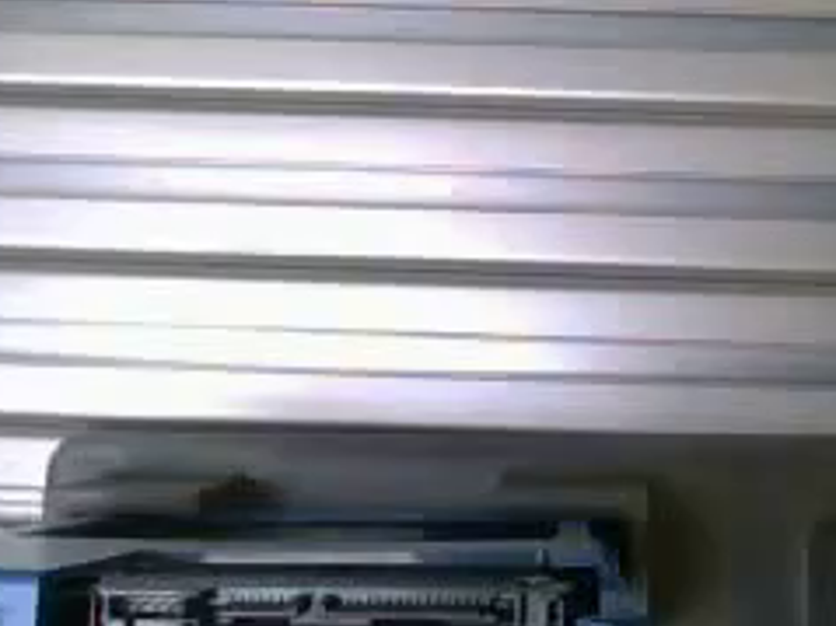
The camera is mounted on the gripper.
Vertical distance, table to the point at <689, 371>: 0 centimetres
